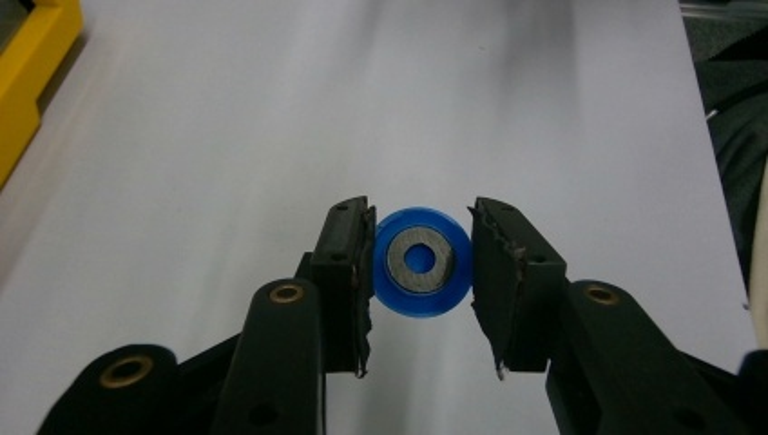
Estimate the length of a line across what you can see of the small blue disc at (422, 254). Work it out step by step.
Physical size ≈ 2.4 cm
Edge pixels: (422, 209), (422, 316)
Size in the image = 316 - 209 = 107 px
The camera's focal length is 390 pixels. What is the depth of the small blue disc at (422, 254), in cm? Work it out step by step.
Depth = focal length × physical size / size in the image = 390 × 2.4 / 107 = 8.7 cm
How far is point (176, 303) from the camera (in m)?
0.172
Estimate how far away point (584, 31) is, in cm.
22.5
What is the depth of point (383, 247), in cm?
8.9
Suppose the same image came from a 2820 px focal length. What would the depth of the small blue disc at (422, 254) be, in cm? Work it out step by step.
Depth = focal length × physical size / size in the image = 2820 × 2.4 / 107 = 63.3 cm
